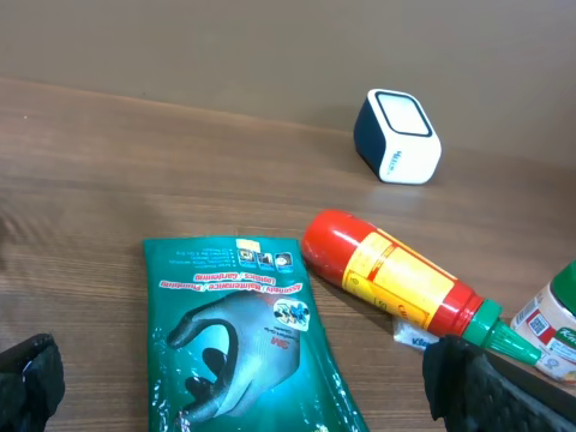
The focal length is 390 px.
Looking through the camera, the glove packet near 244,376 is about 244 mm away.
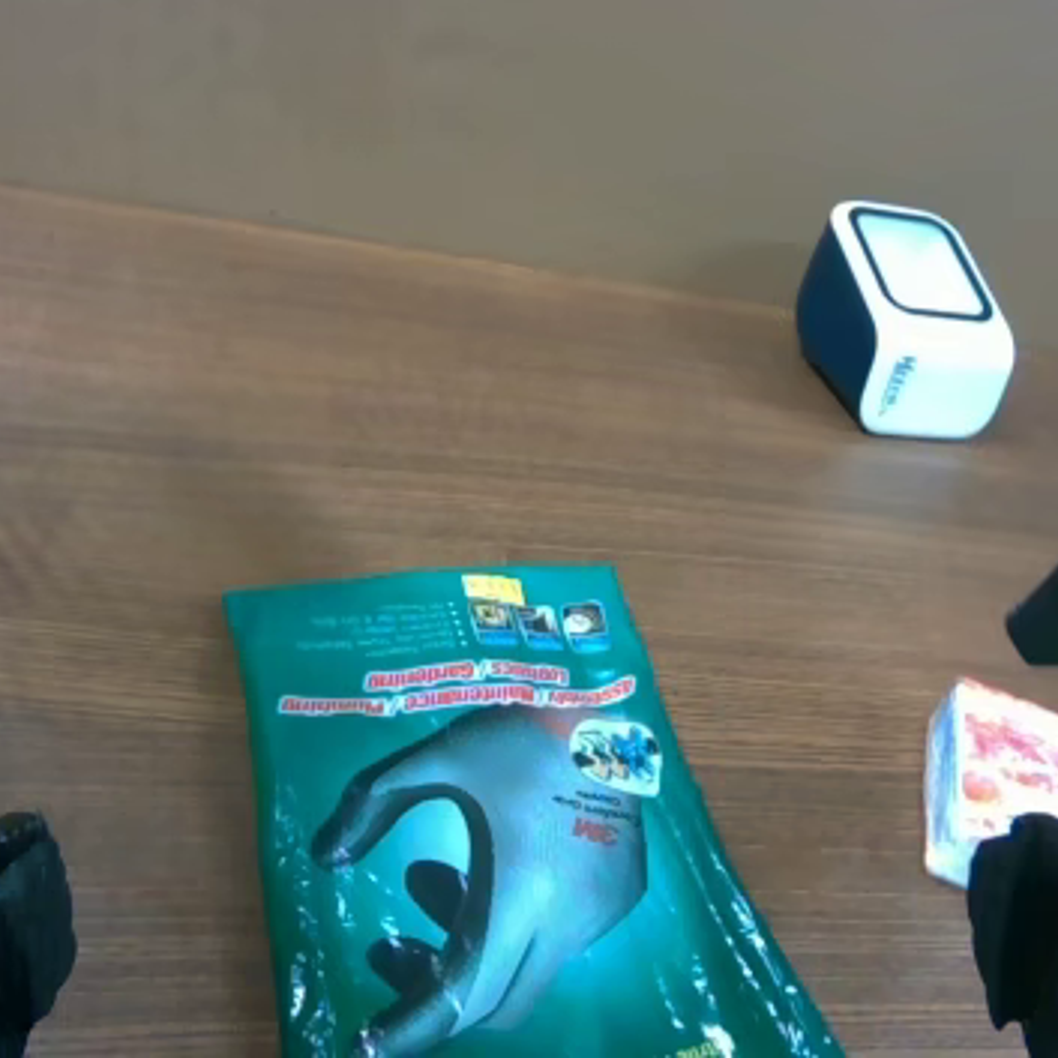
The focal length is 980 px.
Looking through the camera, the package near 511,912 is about 246 mm away.
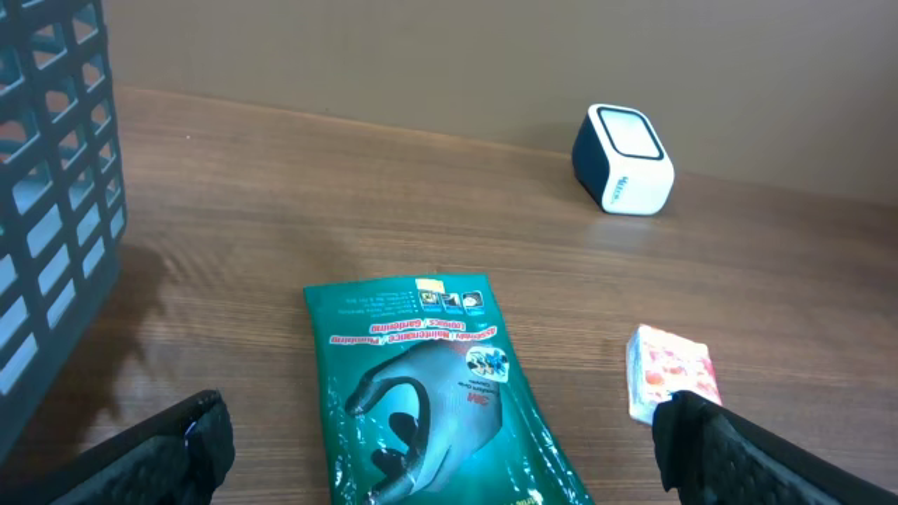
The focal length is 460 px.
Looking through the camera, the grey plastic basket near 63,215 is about 213 mm away.
